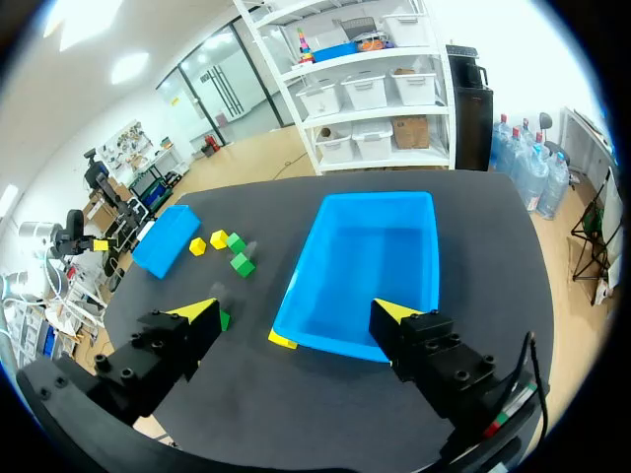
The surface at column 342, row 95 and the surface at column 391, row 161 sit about 64 cm from each other.
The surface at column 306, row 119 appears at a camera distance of 146 cm.
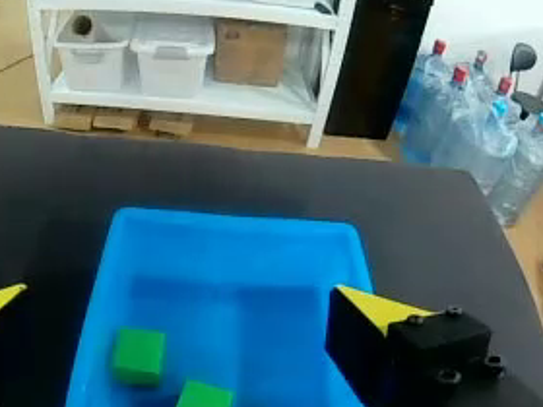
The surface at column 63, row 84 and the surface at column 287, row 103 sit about 93 cm from each other.
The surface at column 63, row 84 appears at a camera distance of 145 cm.
